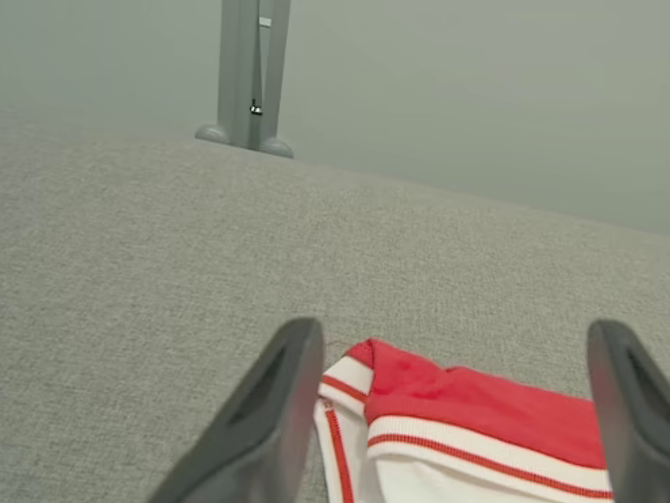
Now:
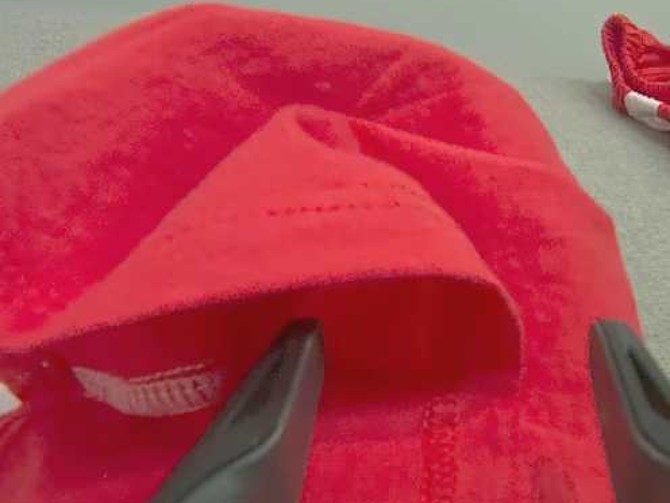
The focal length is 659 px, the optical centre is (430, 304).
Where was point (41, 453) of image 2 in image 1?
out of view
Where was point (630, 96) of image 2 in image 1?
out of view
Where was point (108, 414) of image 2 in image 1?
out of view
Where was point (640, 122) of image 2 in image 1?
out of view
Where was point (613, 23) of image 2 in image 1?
out of view
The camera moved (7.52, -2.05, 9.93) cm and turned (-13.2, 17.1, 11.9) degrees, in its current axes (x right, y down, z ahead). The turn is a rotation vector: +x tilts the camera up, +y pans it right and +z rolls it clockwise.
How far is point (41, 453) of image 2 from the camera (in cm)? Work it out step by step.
In image 1: out of view, so can't triangulate
Estimated depth ≈ 11.0 cm
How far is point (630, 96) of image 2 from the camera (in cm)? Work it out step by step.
In image 1: out of view, so can't triangulate
Estimated depth ≈ 35.0 cm
